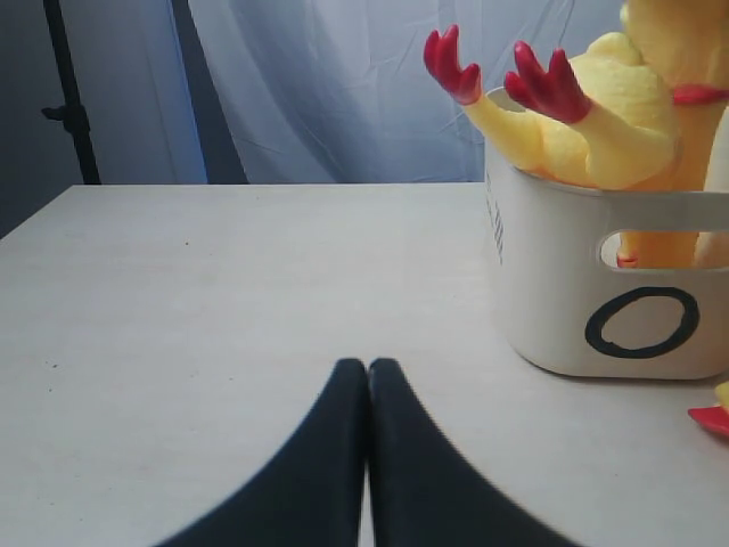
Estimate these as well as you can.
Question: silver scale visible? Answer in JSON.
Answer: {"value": false}

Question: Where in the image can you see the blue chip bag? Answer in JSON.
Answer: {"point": null}

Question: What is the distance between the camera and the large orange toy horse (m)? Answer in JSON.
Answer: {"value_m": null}

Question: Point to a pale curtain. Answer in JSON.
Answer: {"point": [319, 91]}

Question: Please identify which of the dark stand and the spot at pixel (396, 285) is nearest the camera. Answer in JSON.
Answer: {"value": "spot at pixel (396, 285)"}

